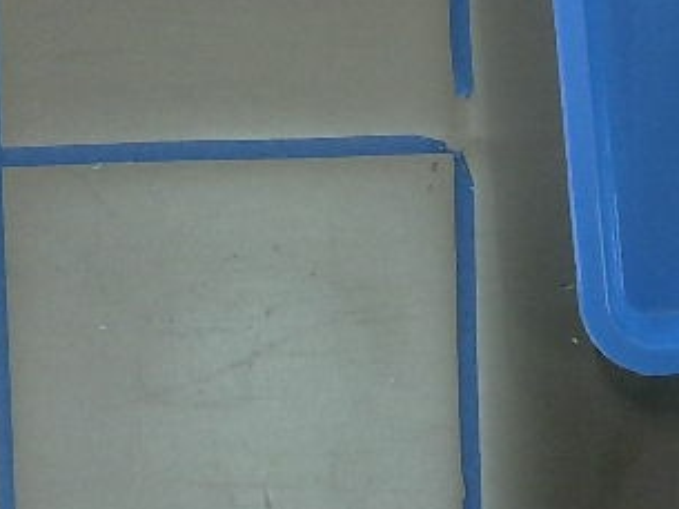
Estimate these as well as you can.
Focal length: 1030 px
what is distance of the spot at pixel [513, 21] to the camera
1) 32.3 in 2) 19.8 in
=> 2
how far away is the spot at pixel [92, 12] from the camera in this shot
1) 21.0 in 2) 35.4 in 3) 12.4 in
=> 1
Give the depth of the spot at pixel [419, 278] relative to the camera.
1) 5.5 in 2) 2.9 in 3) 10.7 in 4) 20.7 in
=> 4
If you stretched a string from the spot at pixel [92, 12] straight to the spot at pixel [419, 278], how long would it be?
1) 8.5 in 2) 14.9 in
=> 1
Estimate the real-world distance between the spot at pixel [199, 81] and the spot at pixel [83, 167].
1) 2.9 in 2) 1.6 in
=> 1
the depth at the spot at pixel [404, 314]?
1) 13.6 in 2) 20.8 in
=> 2
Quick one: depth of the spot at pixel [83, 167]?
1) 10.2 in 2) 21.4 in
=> 2
